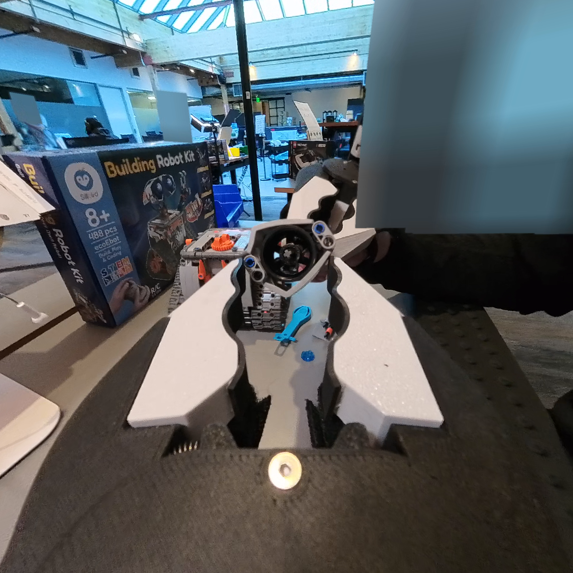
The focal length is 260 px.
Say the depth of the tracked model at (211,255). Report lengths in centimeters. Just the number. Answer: 31.0
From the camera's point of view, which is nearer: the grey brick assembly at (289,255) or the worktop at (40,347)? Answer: grey brick assembly
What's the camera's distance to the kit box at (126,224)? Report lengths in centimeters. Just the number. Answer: 37.0
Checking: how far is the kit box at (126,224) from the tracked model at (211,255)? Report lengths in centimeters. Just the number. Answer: 15.6
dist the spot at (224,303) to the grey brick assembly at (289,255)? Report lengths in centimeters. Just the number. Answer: 5.7
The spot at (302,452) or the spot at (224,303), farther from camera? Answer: spot at (224,303)
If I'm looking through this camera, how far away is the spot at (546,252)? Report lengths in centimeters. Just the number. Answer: 31.1
